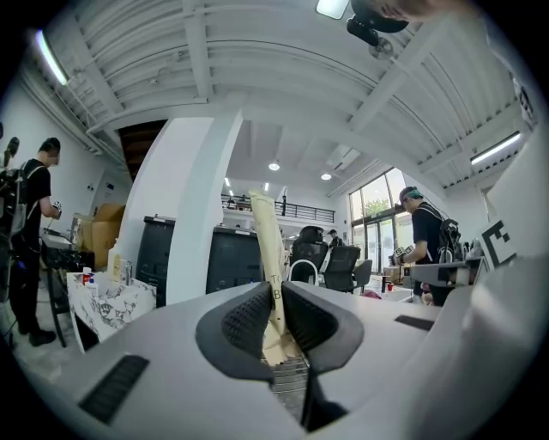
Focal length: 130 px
1. Not the pixel distance, the real one: how far is the surface at (295, 270) from the box @ (265, 241)? In cm, please. Number only.
123.8
2. How far into the scene is the surface at (251, 278), counting from the camera? In cm, please. Number only.
111.4
3. Range to the surface at (220, 238)? In cm, please. Number only.
106.7
